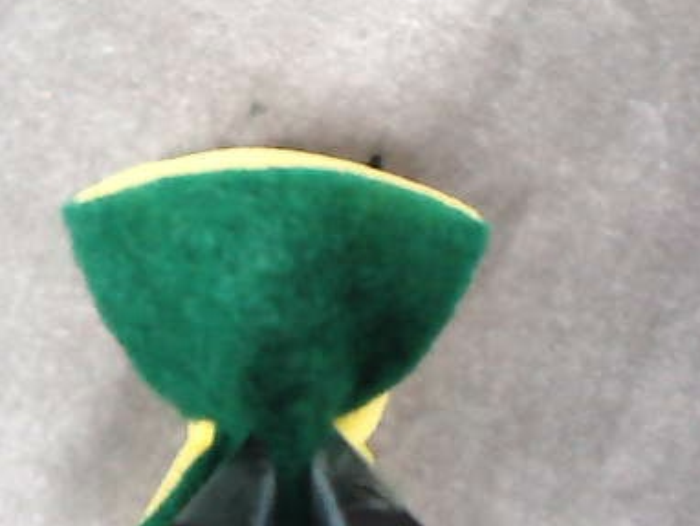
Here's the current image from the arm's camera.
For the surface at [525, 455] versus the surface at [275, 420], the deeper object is the surface at [525, 455].
